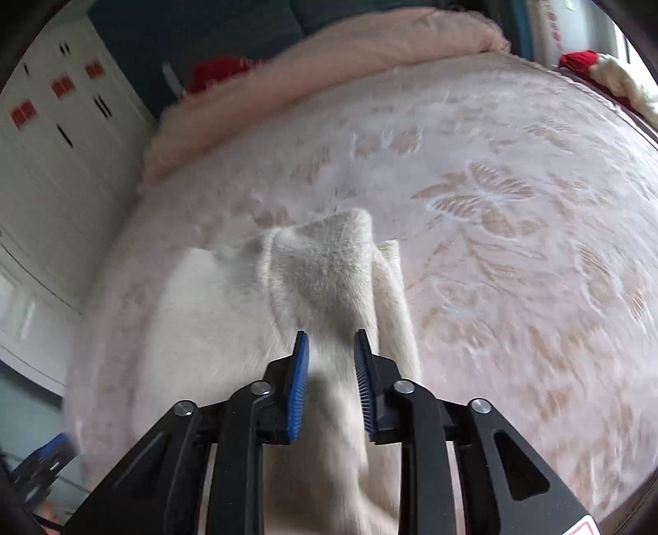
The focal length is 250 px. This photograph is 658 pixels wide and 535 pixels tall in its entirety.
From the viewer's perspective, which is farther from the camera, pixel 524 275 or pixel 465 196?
pixel 465 196

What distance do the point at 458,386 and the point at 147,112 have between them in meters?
2.489

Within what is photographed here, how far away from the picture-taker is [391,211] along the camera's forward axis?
10.02 inches

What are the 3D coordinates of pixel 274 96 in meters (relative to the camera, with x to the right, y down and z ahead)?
(-0.184, -0.608, 0.694)

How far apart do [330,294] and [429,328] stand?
76mm

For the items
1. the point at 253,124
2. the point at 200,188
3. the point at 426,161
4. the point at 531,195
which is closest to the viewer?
the point at 531,195

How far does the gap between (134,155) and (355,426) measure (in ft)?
6.846

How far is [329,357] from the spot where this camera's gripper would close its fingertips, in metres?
0.032

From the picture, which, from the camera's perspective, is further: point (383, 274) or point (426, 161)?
point (426, 161)

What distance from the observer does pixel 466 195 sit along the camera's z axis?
229mm

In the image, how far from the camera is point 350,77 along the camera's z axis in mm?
684

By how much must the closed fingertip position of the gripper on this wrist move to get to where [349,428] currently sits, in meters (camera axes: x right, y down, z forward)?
(0.011, 0.049, -0.004)

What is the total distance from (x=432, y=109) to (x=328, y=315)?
0.454 metres

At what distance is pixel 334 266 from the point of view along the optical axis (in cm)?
19.6

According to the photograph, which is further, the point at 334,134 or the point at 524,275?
the point at 334,134

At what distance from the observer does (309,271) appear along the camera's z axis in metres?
0.204

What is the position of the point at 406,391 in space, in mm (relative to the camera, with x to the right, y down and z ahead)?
(27, 39, 78)

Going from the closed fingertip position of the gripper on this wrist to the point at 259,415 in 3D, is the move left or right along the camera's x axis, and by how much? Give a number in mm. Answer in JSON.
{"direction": "left", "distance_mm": 23}

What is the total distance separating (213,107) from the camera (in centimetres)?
70.6

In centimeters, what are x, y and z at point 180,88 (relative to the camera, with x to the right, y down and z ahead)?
(-102.8, -130.4, 118.3)

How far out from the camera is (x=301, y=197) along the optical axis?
1.127 feet

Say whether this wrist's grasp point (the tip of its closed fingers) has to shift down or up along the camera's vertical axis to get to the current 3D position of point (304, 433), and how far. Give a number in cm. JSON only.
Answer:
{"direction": "down", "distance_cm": 5.6}

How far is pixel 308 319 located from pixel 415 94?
574mm

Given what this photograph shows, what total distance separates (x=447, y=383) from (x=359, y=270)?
10.2cm

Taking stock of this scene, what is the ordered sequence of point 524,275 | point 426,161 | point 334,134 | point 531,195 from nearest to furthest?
point 524,275 → point 531,195 → point 426,161 → point 334,134

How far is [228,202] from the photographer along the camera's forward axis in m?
0.434

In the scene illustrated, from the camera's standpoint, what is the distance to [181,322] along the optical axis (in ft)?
0.735
